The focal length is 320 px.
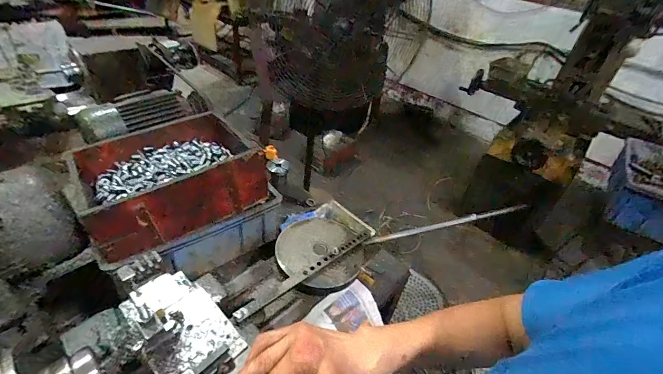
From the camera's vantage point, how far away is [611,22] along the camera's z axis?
4.756 ft

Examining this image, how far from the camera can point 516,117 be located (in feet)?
6.18

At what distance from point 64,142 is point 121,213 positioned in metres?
0.64

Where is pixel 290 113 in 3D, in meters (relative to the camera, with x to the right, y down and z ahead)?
(-0.357, -0.634, 2.813)

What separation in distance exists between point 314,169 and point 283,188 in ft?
4.68

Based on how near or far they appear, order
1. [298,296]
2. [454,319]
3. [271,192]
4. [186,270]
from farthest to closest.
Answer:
[271,192]
[186,270]
[298,296]
[454,319]

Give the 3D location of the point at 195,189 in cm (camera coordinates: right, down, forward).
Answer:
(-27.8, 0.4, 66.2)

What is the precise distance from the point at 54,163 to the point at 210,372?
519mm

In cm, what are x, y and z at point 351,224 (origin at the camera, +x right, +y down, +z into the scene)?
(5.9, 11.0, 94.1)

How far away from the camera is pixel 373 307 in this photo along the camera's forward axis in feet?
2.49

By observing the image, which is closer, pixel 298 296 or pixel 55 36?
pixel 298 296

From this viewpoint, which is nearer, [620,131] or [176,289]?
[176,289]

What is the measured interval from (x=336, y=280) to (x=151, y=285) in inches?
13.47

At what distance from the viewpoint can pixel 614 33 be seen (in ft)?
5.01

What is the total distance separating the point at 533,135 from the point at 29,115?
2.07 m

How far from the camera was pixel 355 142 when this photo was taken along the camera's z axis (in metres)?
2.59

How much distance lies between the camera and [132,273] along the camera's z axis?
1.875 feet

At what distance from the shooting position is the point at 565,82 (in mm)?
1749

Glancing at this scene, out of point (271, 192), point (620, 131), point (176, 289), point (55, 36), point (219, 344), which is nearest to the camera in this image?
point (219, 344)

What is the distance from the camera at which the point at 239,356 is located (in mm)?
461

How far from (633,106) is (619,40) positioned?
771mm

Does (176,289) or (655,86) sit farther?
(655,86)

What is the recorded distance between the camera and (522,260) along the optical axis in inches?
76.12
